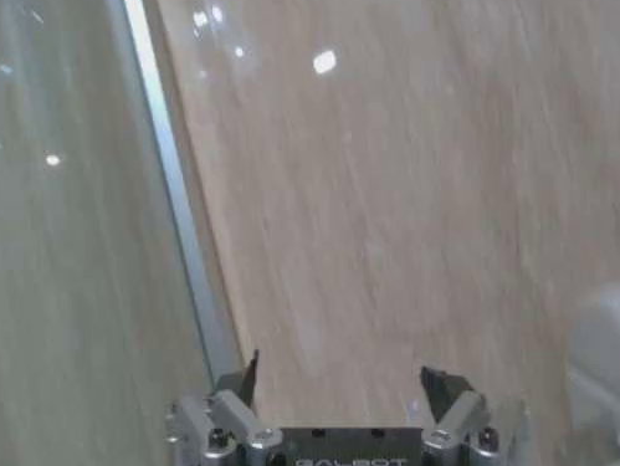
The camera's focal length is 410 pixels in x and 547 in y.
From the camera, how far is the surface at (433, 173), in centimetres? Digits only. 47.2
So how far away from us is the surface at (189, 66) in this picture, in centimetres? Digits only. 53.7
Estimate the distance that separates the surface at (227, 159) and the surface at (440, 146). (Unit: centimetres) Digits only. 26.4
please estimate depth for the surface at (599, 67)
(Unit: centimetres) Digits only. 43.8
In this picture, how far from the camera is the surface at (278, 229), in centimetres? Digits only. 50.5
